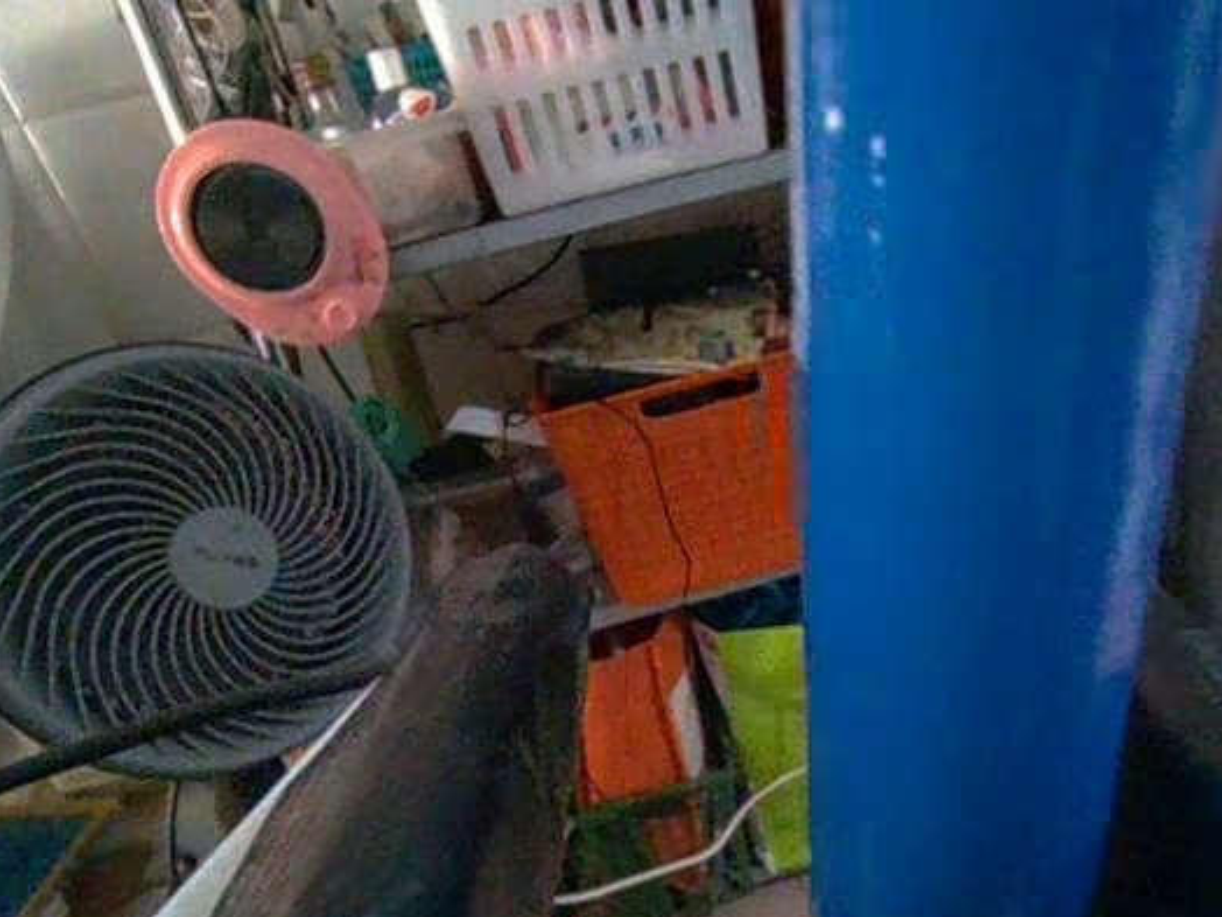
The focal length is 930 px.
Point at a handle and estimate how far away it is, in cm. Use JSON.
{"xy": [994, 582], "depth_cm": 5.4}
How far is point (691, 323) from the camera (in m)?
0.932
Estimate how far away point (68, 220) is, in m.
1.134
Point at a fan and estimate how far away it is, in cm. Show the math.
Pixel: (201, 561)
Endpoints: (200, 348), (200, 703)
Size in pixels = 703 − 348 = 355 px
Actual size ≈ 23.7 cm
Depth = focal length × actual size / size in pixels = 930 × 23.7 / 355 = 62.1 cm
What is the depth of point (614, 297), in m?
1.033
